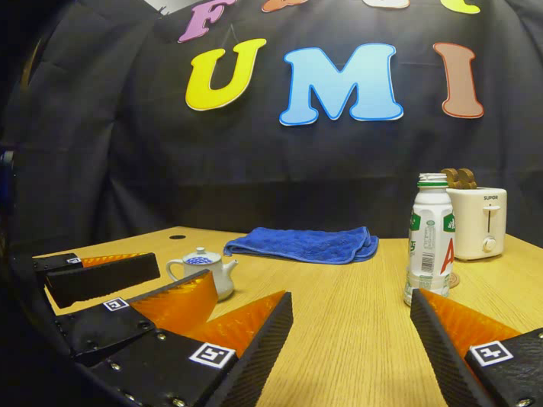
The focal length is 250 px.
Distance of the spot at pixel (455, 79) from the lens?
Roughly 473 millimetres from the viewpoint.
Guess how far the spot at pixel (296, 68) is from the lens.
Roughly 635 millimetres from the viewpoint.
Please report the distance between the lens and the spot at pixel (306, 348).
It's about 223 millimetres away.
As seen in the photo, which lies farther from the camera: the spot at pixel (348, 67) or the spot at pixel (191, 185)?
The spot at pixel (191, 185), by depth.
Tell me the distance between the camera and the spot at pixel (299, 56).
About 631 millimetres.
